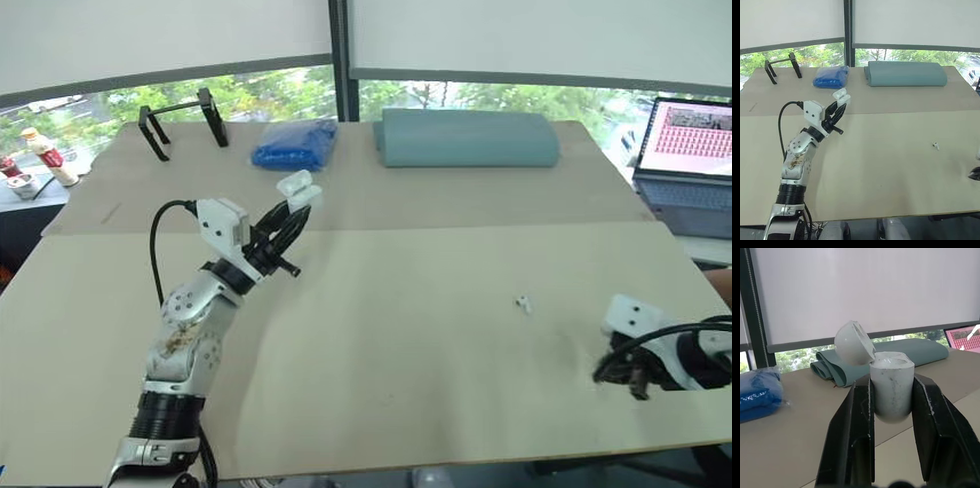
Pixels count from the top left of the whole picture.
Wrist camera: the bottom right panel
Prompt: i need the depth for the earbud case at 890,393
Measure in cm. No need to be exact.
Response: 8 centimetres.

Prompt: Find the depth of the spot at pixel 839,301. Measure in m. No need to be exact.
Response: 0.78 metres.

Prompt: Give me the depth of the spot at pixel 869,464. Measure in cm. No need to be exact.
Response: 6 centimetres.

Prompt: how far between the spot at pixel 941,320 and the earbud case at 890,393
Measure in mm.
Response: 1151 millimetres.

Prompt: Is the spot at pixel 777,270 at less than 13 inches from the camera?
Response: Nope.

